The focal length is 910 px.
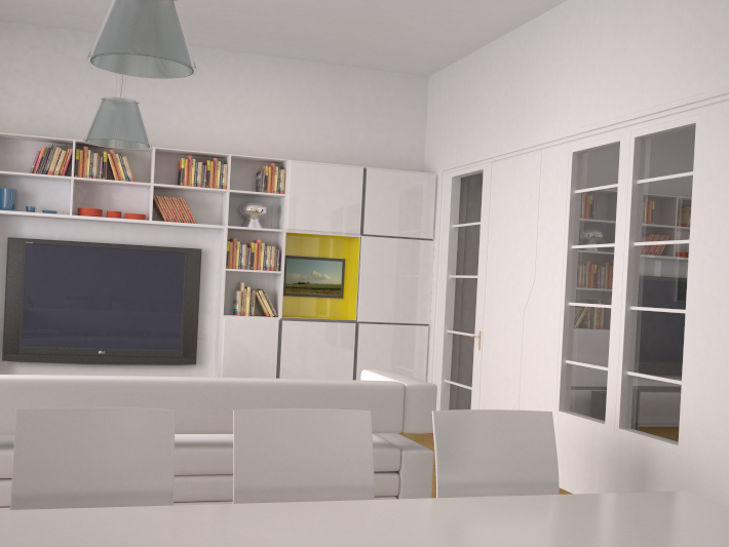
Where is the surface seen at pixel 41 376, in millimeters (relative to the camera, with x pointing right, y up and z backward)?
(-1506, -480, -4268)

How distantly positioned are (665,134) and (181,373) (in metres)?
4.93

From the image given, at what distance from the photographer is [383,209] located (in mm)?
8719

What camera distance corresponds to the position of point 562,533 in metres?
2.40

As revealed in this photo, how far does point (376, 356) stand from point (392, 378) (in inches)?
146

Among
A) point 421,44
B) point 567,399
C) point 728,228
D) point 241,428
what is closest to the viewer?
point 241,428

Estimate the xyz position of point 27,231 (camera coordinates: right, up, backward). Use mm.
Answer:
(-2954, 367, -8053)

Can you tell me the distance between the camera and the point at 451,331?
8.44 meters

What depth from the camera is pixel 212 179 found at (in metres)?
8.30

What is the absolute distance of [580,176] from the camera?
21.0 feet

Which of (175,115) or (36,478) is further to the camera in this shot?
(175,115)

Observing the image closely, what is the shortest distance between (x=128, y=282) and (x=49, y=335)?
813 mm

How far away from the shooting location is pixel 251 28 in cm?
786

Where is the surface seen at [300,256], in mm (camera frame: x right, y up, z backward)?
(-617, 167, -8789)

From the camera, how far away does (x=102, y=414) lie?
9.45ft

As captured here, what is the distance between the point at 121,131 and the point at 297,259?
2859 mm

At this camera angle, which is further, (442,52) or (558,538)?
(442,52)

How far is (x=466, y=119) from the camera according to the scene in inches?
326

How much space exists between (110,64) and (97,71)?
4493mm

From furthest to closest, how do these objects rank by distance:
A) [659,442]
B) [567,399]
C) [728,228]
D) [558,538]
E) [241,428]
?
[567,399] > [659,442] > [728,228] > [241,428] > [558,538]

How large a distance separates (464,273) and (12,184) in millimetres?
4181

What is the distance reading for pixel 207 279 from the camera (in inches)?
336

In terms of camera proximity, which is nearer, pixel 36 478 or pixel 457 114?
pixel 36 478
